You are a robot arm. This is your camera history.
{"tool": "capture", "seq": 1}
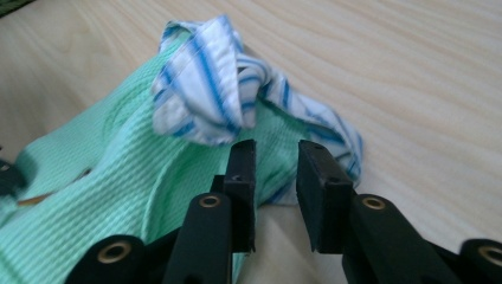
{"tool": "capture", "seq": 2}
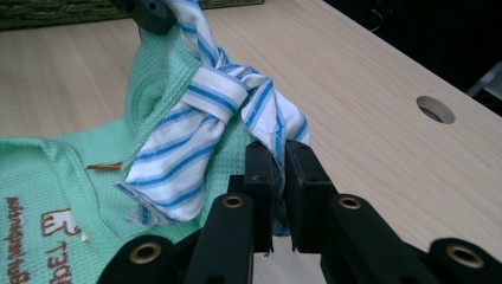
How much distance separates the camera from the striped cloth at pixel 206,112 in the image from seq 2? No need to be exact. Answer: About 9cm.
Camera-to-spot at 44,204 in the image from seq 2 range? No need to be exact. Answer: About 16cm.
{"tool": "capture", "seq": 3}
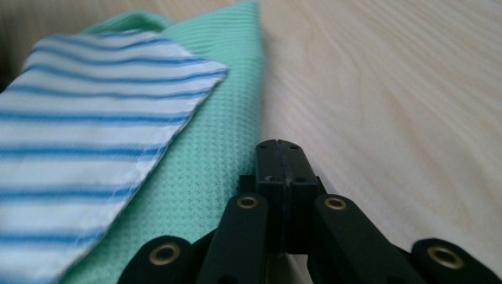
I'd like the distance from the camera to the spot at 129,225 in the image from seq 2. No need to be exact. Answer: About 16cm.
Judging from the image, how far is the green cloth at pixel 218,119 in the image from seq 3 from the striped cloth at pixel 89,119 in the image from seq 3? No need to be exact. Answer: About 5cm.
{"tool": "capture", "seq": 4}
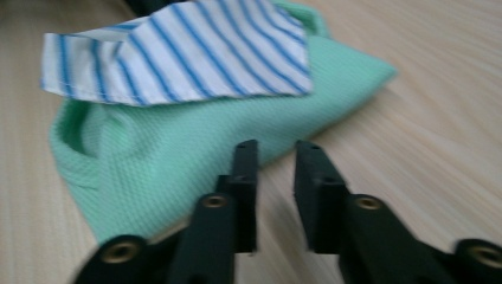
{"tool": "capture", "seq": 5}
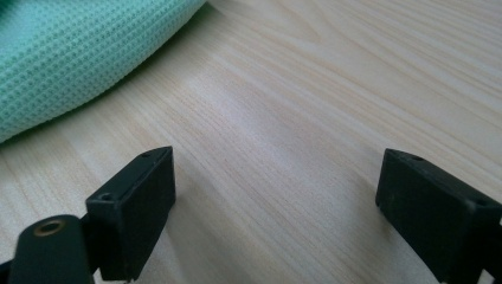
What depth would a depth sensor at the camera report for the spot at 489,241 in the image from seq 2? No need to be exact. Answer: About 21cm.
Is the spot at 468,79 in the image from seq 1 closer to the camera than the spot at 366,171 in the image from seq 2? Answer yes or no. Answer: Yes.
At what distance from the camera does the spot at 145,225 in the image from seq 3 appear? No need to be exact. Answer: About 8cm.
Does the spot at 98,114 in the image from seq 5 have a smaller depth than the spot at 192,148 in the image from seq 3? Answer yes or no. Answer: No.
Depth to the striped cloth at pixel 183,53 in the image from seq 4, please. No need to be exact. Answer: About 14cm.
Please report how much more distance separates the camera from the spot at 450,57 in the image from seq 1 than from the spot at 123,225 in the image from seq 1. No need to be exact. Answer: About 6cm.
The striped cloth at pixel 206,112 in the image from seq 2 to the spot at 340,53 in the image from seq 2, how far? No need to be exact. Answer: About 32cm.
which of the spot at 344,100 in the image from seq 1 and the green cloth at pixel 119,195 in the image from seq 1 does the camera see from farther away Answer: The spot at 344,100 in the image from seq 1.
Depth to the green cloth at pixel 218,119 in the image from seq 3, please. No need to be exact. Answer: About 10cm.
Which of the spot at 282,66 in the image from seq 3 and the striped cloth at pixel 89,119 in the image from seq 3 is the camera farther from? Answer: The spot at 282,66 in the image from seq 3.
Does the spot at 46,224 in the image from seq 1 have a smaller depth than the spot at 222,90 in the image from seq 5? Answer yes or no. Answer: Yes.
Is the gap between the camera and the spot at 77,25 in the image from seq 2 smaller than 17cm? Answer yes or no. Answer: No.
